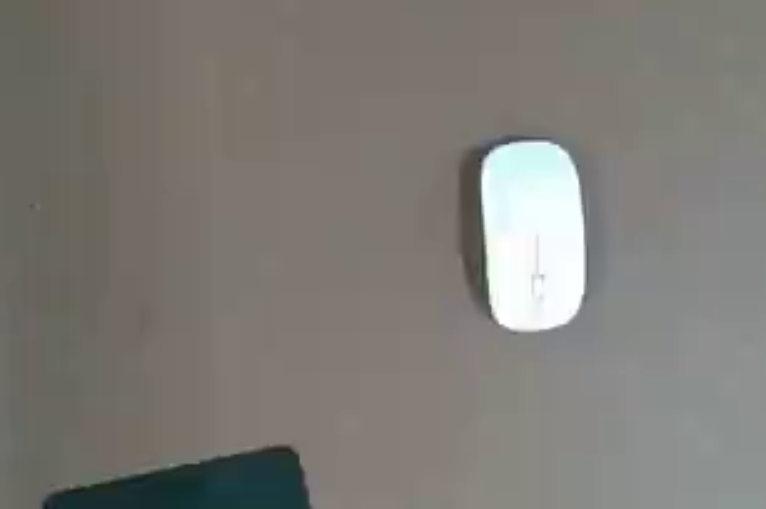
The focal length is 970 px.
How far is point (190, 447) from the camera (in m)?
0.601
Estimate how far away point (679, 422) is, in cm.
59.2
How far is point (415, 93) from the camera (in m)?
0.586
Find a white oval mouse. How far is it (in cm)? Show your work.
Position in the image: (535, 255)
Edge pixels: (529, 140), (538, 330)
Span in the image = sqrt((538 - 529)^2 + (330 - 140)^2) = 190 px
Actual span ≈ 11.2 cm
Distance = focal length * actual span / span in the image = 970 * 11.2 / 190 = 57.2 cm
